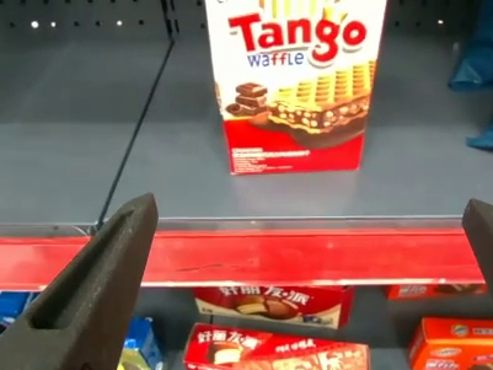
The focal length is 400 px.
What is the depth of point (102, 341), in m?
0.084
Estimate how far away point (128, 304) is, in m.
0.098
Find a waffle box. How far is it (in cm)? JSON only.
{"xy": [293, 47], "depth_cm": 22.3}
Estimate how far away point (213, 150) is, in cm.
31.1
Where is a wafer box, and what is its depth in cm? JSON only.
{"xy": [460, 346], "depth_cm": 52.7}
